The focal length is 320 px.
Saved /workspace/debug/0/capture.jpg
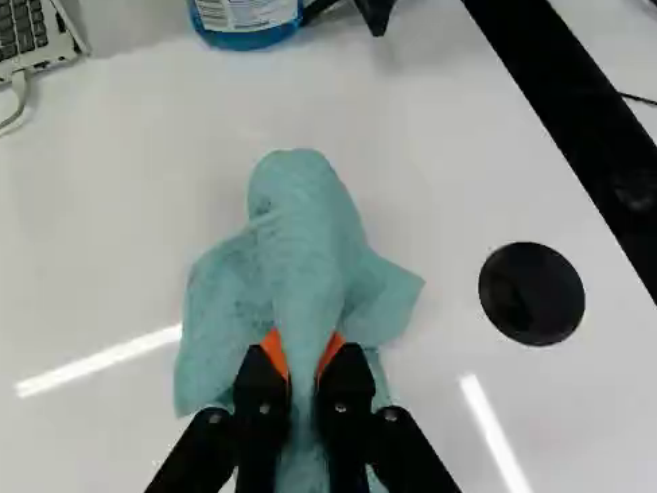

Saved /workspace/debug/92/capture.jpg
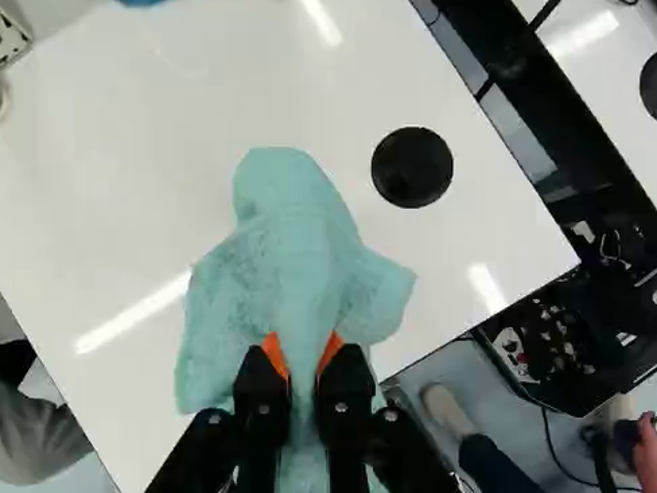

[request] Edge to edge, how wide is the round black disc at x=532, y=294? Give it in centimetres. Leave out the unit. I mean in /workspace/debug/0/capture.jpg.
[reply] 9.0
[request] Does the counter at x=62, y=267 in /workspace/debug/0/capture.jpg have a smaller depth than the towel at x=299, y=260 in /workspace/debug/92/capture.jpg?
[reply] no
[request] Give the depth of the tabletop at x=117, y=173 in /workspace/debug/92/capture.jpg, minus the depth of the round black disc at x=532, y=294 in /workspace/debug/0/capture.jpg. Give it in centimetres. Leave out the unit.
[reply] 11.0
